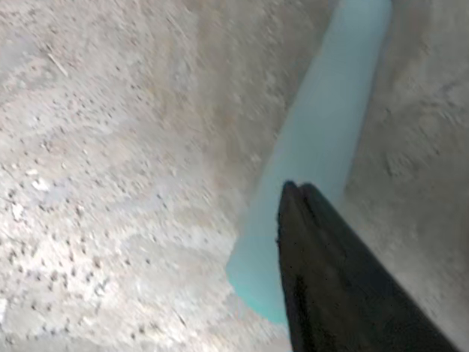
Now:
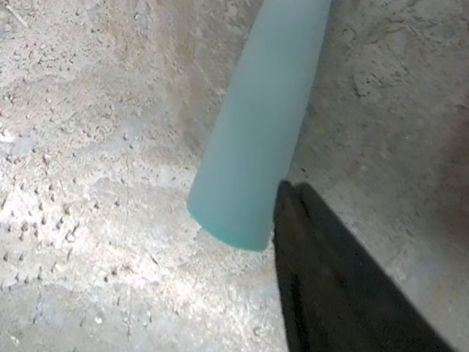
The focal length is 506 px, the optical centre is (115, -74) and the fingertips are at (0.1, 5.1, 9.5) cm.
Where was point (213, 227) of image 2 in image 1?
[245, 294]
